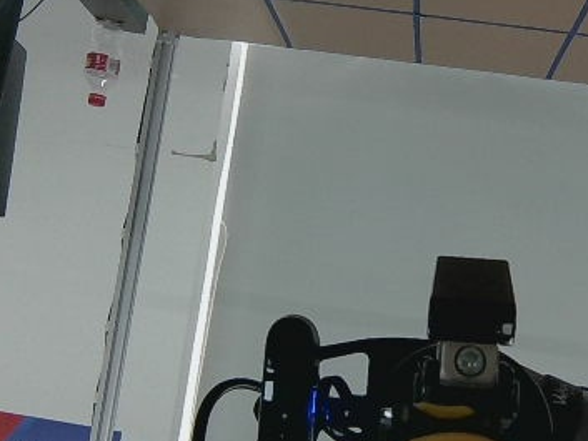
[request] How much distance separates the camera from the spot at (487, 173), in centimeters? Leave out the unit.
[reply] 243.6
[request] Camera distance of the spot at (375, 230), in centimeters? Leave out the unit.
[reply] 249.4
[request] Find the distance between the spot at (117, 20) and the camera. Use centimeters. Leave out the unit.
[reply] 149.0
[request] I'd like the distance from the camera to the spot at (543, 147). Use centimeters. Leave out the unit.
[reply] 240.6
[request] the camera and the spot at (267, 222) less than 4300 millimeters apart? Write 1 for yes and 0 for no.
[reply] 1
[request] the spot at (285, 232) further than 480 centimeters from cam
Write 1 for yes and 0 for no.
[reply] 0
